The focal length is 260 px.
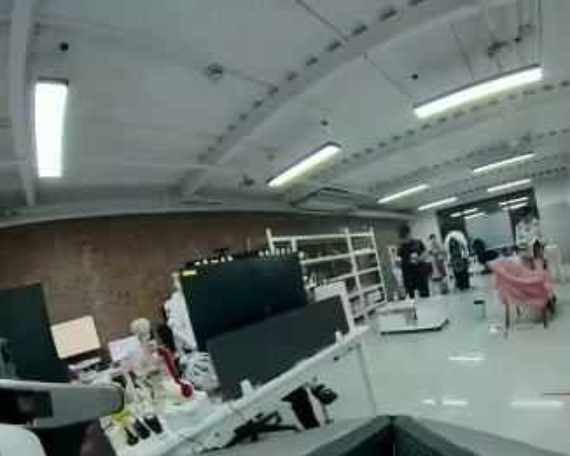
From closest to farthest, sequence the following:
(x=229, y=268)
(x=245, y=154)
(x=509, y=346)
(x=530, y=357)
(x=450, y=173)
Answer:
(x=229, y=268), (x=530, y=357), (x=509, y=346), (x=245, y=154), (x=450, y=173)

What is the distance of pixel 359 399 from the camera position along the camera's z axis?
75.81 inches

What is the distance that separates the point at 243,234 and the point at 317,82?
307.5 centimetres

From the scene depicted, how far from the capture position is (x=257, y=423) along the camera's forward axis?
1.803 meters

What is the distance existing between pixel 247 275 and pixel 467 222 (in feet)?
15.641

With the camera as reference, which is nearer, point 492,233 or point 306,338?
point 306,338

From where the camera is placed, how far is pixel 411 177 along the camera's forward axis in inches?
192.30

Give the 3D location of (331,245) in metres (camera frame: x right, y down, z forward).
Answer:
(0.901, 0.336, 5.334)

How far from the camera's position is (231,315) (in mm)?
1155

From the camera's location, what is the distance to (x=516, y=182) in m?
3.683

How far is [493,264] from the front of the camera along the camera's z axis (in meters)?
2.514

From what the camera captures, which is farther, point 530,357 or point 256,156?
point 256,156

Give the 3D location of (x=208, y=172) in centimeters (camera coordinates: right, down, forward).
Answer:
(-95.6, -69.8, 356.8)

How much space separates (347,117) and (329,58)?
1.139m

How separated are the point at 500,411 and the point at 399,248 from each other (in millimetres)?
3056

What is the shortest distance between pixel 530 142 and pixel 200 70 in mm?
4860

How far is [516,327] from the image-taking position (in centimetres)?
211.4

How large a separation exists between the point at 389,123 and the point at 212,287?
3.105 meters

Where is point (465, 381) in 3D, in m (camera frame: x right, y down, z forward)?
(1.390, 1.238, 1.544)

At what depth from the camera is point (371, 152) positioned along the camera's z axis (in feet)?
13.121

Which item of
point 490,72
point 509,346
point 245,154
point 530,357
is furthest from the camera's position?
point 245,154

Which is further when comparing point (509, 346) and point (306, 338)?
point (509, 346)

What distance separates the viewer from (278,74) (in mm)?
2356
